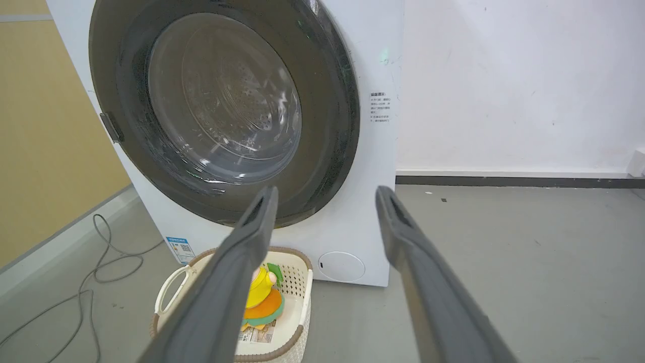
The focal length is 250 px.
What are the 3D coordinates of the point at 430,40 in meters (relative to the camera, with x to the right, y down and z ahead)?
(0.338, -0.430, 0.749)

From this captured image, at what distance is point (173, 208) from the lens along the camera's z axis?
608 millimetres

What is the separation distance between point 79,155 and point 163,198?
66.8 centimetres

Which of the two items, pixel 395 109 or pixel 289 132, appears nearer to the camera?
pixel 395 109

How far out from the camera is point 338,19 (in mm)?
334

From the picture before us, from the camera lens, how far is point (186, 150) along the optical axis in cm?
52.4

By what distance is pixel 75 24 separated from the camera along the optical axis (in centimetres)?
41.0

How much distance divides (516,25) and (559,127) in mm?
381

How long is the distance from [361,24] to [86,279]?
1072mm

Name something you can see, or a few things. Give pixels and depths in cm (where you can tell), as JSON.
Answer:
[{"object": "cream perforated basket", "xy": [167, 298]}, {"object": "white washing machine", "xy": [378, 150], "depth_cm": 41.7}]

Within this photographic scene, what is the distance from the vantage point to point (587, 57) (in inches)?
27.09

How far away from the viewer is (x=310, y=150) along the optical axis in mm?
423

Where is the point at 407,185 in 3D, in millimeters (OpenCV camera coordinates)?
(360, 23, 1028)

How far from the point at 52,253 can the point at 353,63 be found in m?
1.240

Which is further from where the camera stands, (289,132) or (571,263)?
(571,263)

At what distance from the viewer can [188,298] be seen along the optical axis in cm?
6.2

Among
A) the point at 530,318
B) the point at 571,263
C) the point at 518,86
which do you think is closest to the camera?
the point at 530,318

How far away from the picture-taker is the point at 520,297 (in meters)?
0.572
